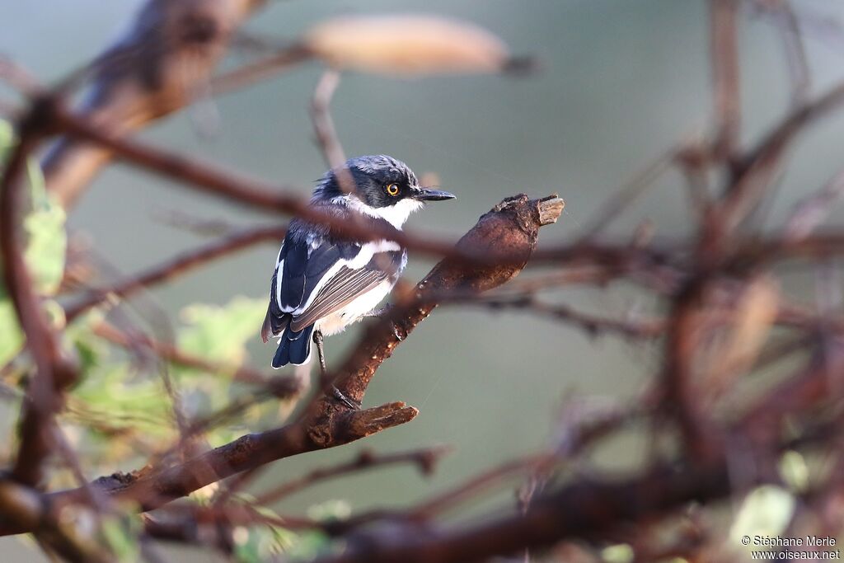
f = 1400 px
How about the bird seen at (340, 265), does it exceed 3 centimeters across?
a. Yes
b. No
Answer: a.
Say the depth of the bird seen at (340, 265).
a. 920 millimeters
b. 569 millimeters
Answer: b.
